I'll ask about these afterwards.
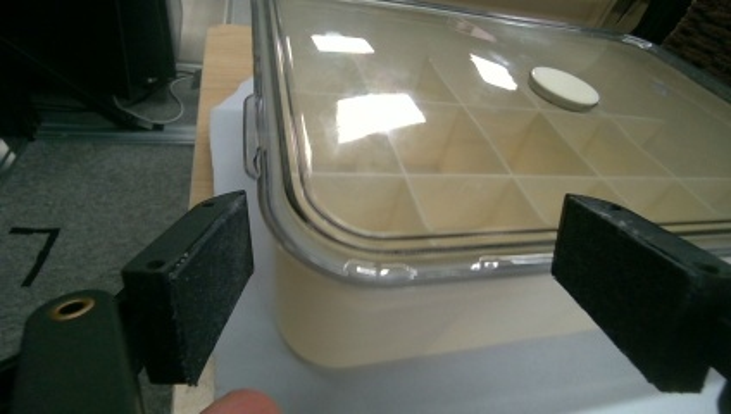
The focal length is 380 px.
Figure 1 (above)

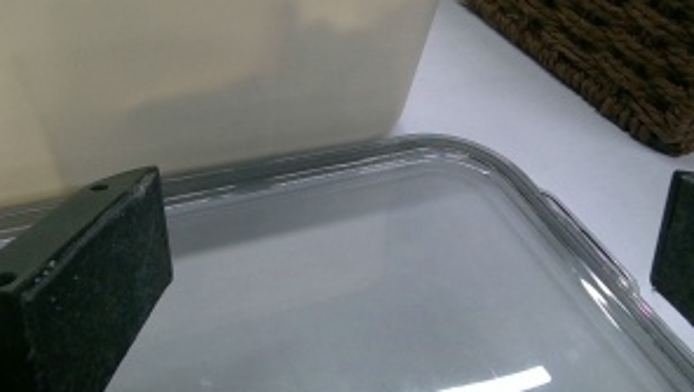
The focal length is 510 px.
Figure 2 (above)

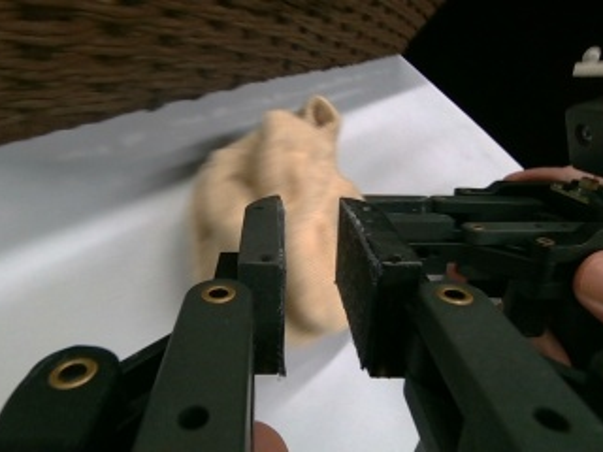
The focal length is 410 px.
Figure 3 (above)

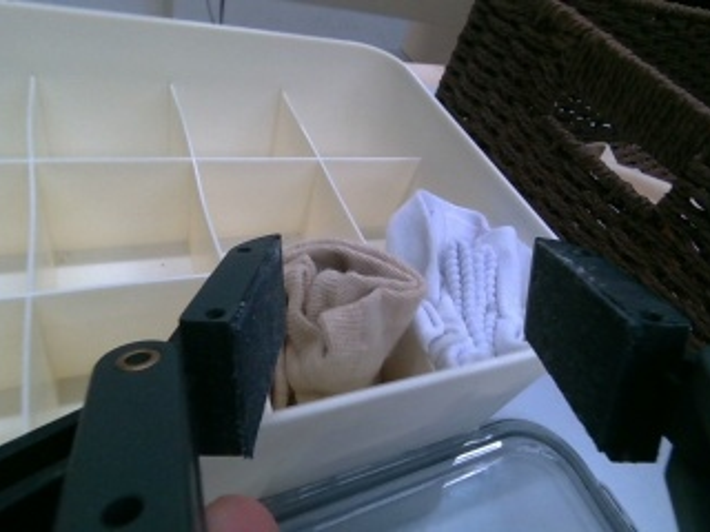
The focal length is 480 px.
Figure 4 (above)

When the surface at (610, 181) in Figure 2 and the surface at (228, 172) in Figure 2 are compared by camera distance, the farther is the surface at (610, 181) in Figure 2.
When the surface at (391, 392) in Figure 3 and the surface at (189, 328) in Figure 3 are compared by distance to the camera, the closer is the surface at (189, 328) in Figure 3.
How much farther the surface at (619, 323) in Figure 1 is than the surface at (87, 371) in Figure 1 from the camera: 28 millimeters.
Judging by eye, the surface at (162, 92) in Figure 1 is 1313 millimeters from the camera.
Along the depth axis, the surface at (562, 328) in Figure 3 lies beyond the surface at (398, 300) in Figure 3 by 76 millimeters.
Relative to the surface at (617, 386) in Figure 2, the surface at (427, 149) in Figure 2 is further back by 54 millimeters.
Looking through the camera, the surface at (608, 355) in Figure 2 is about 125 millimeters away.
